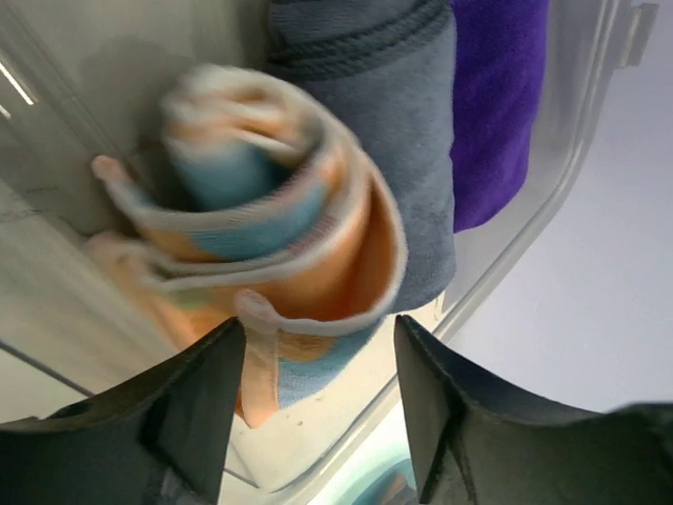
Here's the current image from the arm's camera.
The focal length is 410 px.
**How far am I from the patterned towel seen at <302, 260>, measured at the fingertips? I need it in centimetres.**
Roughly 3.3 cm

